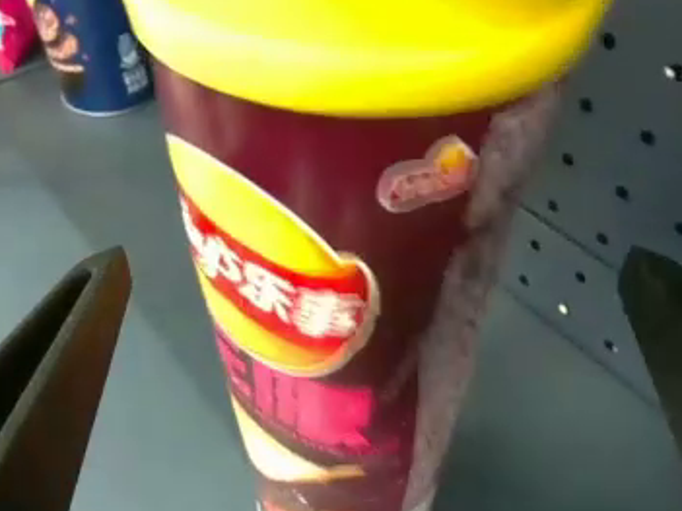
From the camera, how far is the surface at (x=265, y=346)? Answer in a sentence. The camera is separated from the surface at (x=265, y=346) by 4.9 in.
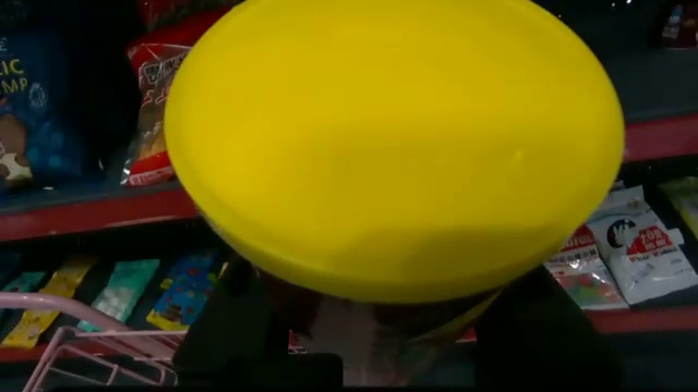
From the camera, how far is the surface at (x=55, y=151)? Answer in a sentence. The camera is separated from the surface at (x=55, y=151) by 20.5 in.
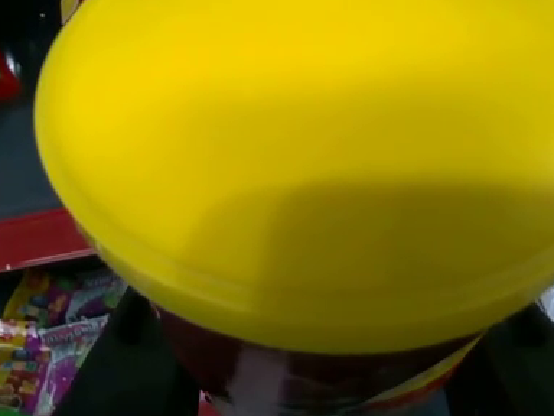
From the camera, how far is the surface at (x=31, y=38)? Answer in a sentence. The camera is separated from the surface at (x=31, y=38) by 18.9 in.
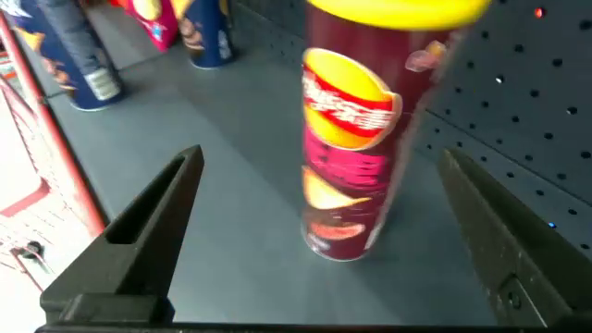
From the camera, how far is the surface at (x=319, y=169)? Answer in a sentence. The camera is separated from the surface at (x=319, y=169) by 6.9 in.
